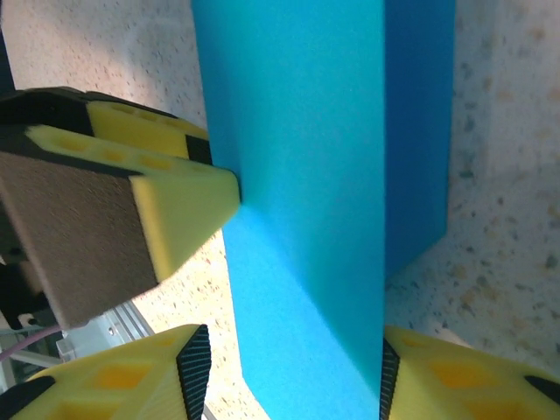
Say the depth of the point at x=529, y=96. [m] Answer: 0.071
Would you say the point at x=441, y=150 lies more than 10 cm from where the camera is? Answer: no
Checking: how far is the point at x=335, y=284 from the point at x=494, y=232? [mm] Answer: 41
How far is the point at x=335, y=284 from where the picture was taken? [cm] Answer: 8.7
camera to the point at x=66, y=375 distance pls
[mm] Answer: 63
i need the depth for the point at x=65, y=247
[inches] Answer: 3.6
